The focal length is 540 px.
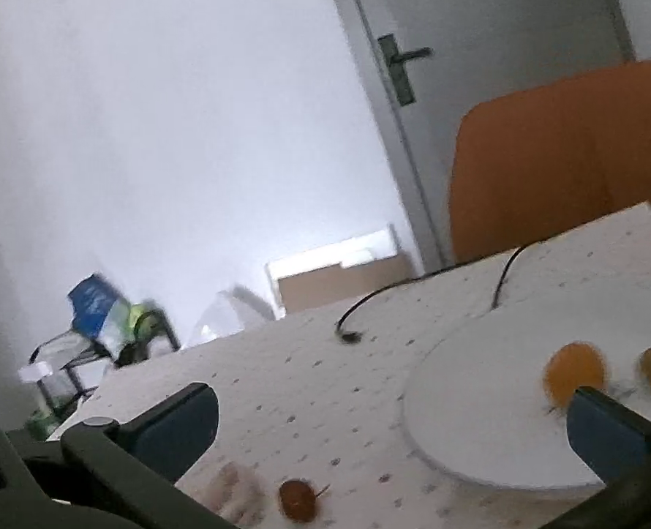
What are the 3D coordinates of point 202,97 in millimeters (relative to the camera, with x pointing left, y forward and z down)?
(430, 1775, -563)

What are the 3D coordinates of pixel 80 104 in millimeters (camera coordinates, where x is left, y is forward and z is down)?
(939, 1860, -591)

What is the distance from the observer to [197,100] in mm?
1780

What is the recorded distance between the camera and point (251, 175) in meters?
1.825

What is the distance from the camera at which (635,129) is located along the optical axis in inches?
26.40

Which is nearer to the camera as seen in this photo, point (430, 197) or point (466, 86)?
point (466, 86)

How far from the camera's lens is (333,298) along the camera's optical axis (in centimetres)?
180.4

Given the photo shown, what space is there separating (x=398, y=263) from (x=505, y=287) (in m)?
1.282

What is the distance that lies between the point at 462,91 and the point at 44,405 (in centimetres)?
202.0

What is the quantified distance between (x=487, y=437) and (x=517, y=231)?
460 millimetres

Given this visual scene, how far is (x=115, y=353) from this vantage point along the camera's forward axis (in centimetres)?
187.9

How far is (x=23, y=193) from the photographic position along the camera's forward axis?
201.1 cm

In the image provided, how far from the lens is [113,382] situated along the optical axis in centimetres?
64.7

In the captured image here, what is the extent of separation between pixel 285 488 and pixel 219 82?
65.66 inches

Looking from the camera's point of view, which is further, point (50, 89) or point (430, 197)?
point (50, 89)

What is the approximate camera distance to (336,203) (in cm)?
180.2

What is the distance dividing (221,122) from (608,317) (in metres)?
1.645

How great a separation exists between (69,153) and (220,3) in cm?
81.2

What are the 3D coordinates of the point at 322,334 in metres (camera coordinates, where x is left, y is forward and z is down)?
(0.004, 0.552, 0.070)

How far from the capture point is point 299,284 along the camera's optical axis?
6.024 ft

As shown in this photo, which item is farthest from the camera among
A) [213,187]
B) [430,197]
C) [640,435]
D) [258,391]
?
[213,187]

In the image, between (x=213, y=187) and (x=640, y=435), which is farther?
(x=213, y=187)

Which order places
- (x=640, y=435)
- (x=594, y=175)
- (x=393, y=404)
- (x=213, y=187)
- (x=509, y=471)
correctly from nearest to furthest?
(x=640, y=435)
(x=509, y=471)
(x=393, y=404)
(x=594, y=175)
(x=213, y=187)
